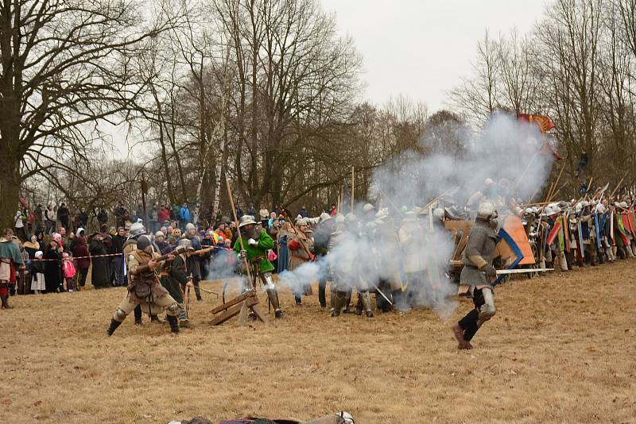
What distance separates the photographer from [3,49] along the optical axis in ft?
68.7

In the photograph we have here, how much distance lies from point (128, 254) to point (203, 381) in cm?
533

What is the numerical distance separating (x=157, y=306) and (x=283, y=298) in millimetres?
5651

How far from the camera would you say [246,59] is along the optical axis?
34.2 m

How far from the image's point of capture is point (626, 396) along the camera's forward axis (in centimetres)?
705

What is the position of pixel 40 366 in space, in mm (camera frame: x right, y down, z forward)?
(-3493, 1950, 9672)

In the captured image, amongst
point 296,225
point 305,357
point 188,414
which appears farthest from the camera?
point 296,225

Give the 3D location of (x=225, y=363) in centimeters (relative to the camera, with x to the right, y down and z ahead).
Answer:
(-114, 187, 945)

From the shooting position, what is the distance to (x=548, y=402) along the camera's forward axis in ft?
22.9

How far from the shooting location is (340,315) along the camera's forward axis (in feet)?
46.0

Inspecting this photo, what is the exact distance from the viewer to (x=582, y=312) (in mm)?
12594

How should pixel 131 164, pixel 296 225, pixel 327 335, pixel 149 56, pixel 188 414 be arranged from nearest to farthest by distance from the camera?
pixel 188 414 < pixel 327 335 < pixel 296 225 < pixel 149 56 < pixel 131 164

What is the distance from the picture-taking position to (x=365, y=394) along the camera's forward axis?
24.9 ft

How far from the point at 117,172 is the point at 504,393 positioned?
1754 centimetres

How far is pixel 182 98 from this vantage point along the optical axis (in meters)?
31.9

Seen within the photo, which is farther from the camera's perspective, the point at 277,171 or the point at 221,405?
the point at 277,171

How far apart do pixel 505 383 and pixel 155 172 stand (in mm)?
26736

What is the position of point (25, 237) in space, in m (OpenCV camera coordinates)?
(-9.25, 0.79, 24.30)

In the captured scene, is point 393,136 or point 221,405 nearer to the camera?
point 221,405

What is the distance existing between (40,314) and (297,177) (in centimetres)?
2071

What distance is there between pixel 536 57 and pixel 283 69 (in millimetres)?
11583

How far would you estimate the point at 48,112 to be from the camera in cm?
2066

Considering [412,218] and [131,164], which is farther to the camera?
[131,164]
